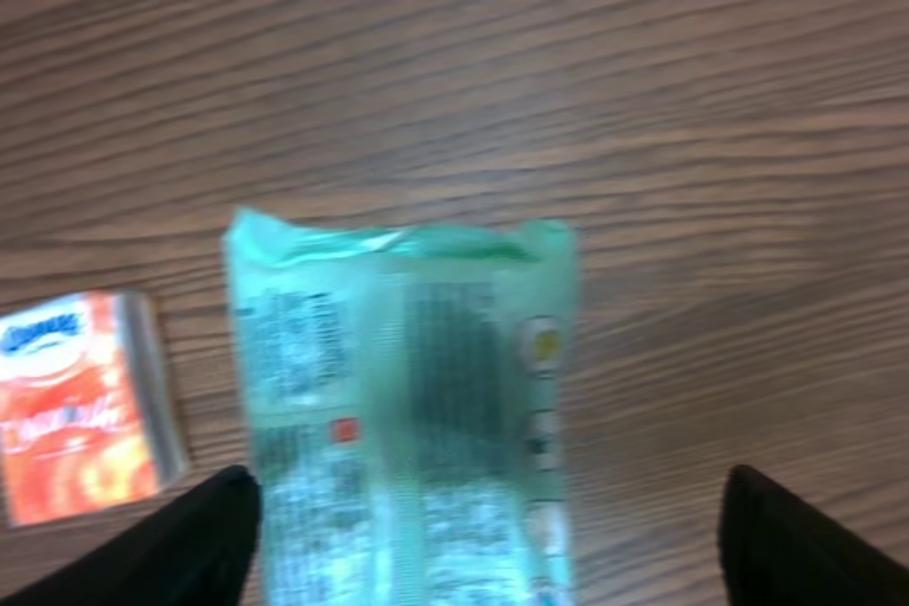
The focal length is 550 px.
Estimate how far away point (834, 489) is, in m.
0.23
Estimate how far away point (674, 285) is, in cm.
22.6
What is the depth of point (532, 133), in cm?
22.1
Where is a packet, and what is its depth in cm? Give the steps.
Position in the image: (86, 440)
Opposite edges: (54, 300), (102, 507)
Span in pixels = √((102 − 54)² + (507 − 300)²) = 212 px
True span ≈ 7.5 cm
Depth = focal length × true span ÷ span in pixels = 550 × 7.5 ÷ 212 = 19.5 cm
